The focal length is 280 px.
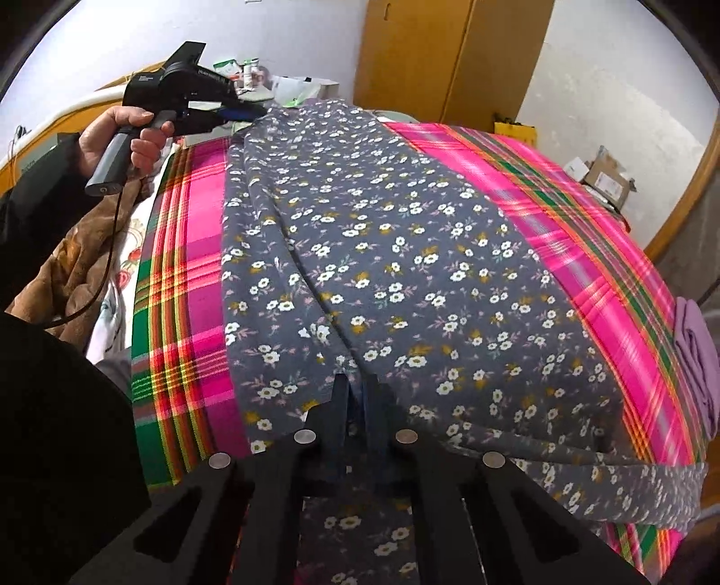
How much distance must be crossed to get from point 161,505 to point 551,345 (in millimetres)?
204

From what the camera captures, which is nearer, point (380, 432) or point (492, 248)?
point (380, 432)

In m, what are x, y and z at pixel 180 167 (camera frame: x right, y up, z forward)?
(-0.212, 0.168, 0.247)

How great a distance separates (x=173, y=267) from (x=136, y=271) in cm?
52.5

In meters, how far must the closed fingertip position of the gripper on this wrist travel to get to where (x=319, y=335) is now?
0.034

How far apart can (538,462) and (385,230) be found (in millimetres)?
182

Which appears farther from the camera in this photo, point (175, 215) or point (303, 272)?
point (175, 215)

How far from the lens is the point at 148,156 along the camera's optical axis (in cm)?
18.7

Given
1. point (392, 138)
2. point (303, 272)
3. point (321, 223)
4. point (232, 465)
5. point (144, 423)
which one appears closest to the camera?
point (232, 465)

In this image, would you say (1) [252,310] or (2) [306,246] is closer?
(1) [252,310]

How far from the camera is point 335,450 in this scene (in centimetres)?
7.5

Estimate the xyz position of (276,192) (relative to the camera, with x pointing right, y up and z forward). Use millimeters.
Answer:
(-71, 99, 214)

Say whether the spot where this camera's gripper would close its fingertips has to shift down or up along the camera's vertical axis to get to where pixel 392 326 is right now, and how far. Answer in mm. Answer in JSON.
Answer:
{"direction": "up", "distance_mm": 27}

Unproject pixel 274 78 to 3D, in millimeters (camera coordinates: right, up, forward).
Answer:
(-455, 1237, 1053)

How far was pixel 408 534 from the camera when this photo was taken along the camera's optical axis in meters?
0.092

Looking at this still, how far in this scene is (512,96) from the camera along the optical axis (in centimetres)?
93.8

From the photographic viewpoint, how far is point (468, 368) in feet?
0.466

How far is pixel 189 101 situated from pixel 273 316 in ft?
0.909

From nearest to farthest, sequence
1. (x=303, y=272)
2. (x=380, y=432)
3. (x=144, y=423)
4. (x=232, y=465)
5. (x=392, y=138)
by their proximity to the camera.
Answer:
(x=232, y=465) < (x=380, y=432) < (x=144, y=423) < (x=303, y=272) < (x=392, y=138)

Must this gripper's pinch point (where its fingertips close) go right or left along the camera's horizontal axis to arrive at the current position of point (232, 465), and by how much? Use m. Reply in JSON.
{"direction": "left", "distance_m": 0.036}

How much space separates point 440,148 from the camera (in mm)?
335

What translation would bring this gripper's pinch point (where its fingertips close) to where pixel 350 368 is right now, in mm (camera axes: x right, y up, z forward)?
(-5, 8, 2)

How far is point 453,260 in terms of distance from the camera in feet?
0.597

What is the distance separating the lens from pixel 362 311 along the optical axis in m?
0.157

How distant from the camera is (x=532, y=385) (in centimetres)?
13.7

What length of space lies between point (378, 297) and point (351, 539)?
0.130 metres

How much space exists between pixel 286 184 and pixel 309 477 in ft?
0.751
